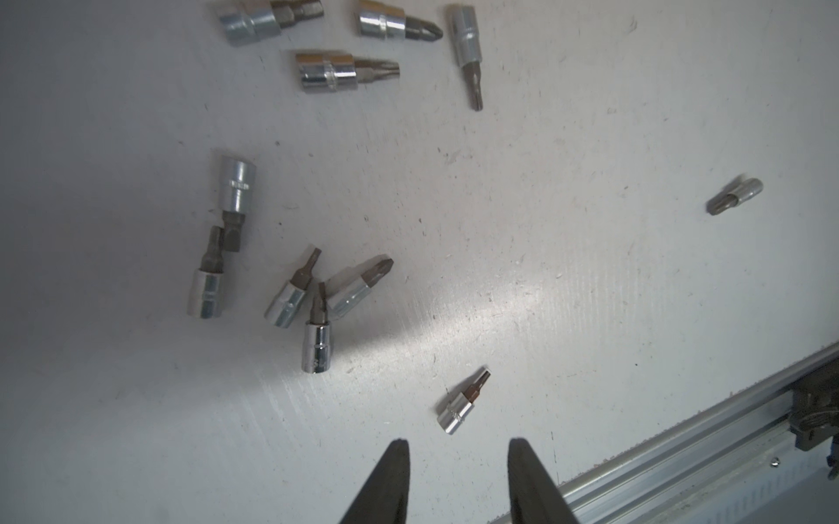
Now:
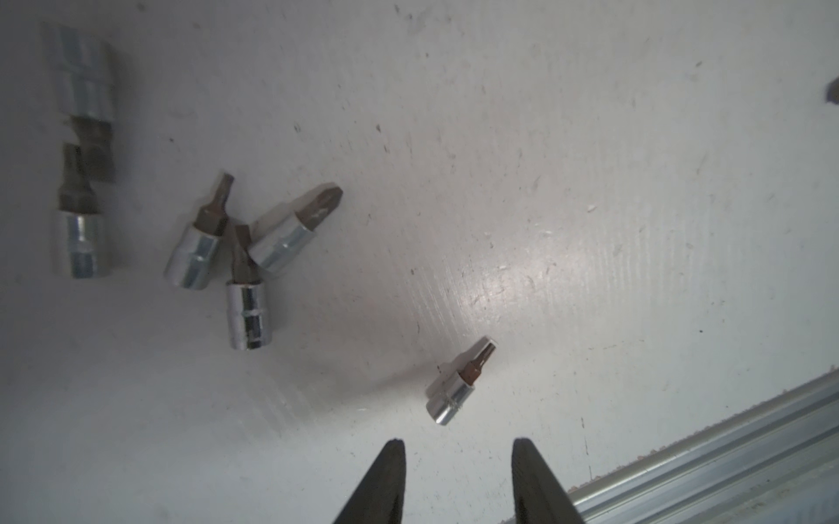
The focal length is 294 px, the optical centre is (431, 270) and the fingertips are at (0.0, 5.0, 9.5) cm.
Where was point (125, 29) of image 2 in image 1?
[263, 155]
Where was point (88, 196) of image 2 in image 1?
[220, 261]
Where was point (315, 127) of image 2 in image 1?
[378, 218]
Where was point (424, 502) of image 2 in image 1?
[426, 504]
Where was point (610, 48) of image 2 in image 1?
[570, 176]
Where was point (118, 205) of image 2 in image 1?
[234, 266]
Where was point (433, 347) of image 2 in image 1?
[444, 373]
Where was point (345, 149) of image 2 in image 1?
[396, 233]
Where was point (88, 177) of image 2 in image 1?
[222, 248]
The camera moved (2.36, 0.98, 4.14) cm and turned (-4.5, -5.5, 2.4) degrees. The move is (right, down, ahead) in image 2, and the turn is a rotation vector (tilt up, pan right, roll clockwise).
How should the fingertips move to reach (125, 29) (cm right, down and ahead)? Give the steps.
In image 1: (263, 155)
Lens distortion: small
Corrected for the turn = (263, 155) rotated by (4.5, 5.5, -2.4) degrees = (289, 141)
Parallax in x = 289 − 125 = 164 px
Pixels from centre = 289 − 431 = -142 px
Depth = (focal length × move right − pixels from centre × move ahead) ÷ parallax = (294 × 2.36 − (-142) × 4.14) ÷ 164 = (693.84 − (-587.88)) ÷ 164 = 1281.72 ÷ 164 = 7.8 cm
Right of the camera ≈ -8.1 cm
Down from the camera ≈ -6.0 cm
Offset = (right, down, depth) − fingertips = (-8.1, -6.0, 7.8) − (0.0, 5.0, 9.5) = (-8.1, -11.0, -1.7) cm
Would the fingertips close on that exact spot? no
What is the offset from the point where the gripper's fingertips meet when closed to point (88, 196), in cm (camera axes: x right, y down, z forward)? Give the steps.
In image 1: (220, 261)
Lens distortion: small
Corrected for the turn = (220, 261) rotated by (4.5, 5.5, -2.4) degrees = (259, 247)
Parallax in x = 259 − 88 = 171 px
Pixels from centre = 259 − 431 = -172 px
Depth = (focal length × move right − pixels from centre × move ahead) ÷ parallax = (294 × 2.36 − (-172) × 4.14) ÷ 171 = (693.84 − (-712.08)) ÷ 171 = 1405.92 ÷ 171 = 8.2 cm
Right of the camera = (x − centre x) × depth ÷ focal length = (88 − 431) × 8.2 ÷ 294 = -9.6 cm
Down from the camera = (y − centre y) × depth ÷ focal length = (196 − 270) × 8.2 ÷ 294 = -2.1 cm
Offset = (right, down, depth) − fingertips = (-9.6, -2.1, 8.2) − (0.0, 5.0, 9.5) = (-9.6, -7.1, -1.3) cm
Would the fingertips close on that exact spot? no
